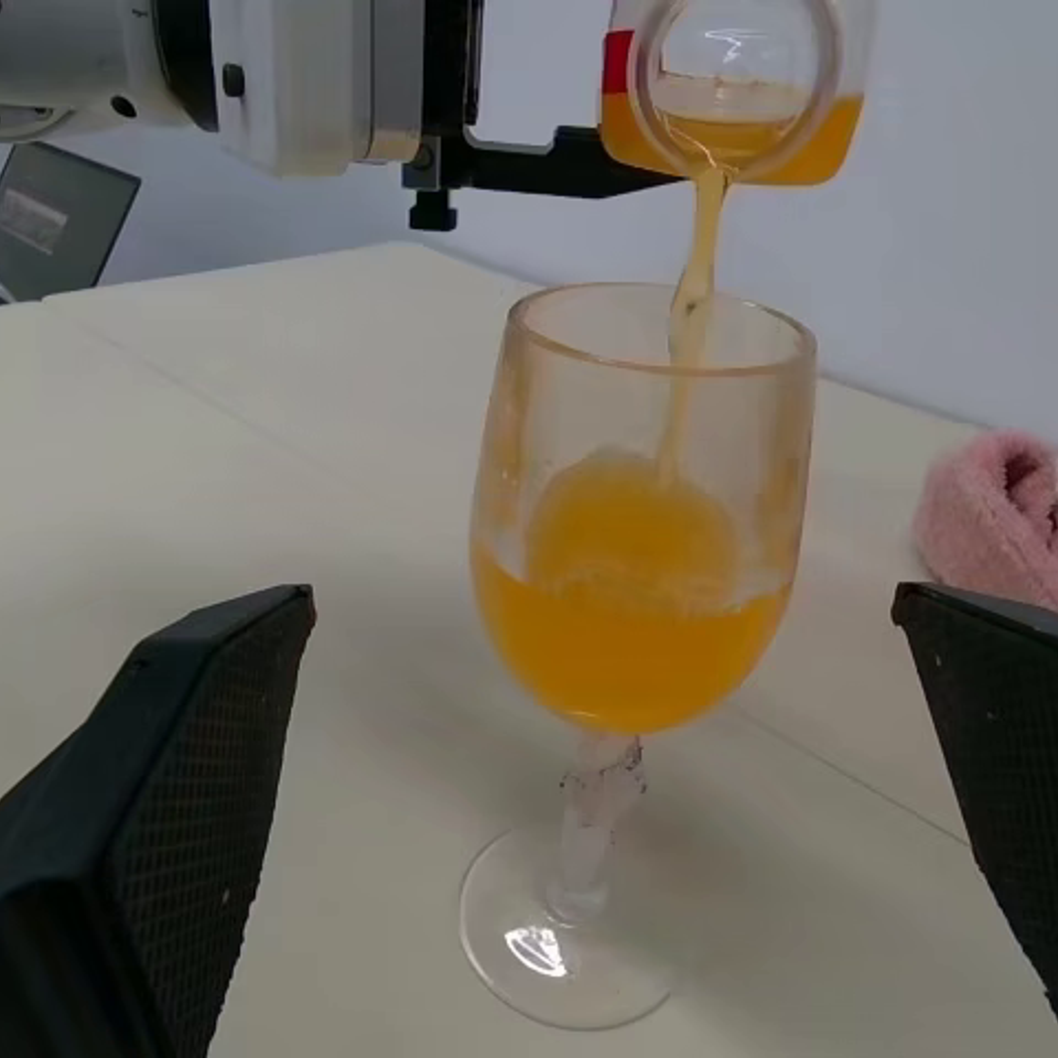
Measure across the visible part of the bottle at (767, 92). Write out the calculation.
Real span ≈ 5.2 cm
Edges: (602, 92), (862, 92)
Apparent span = 862 - 602 = 260 px
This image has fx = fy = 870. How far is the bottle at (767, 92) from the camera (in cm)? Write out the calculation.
Depth = focal length · real span / apparent span = 870 · 5.2 / 260 = 17.4 cm
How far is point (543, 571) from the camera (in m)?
0.174
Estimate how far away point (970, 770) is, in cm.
8.7
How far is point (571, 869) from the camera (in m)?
0.246
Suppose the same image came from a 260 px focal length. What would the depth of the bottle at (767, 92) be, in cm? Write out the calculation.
Depth = focal length · real span / apparent span = 260 · 5.2 / 260 = 5.2 cm
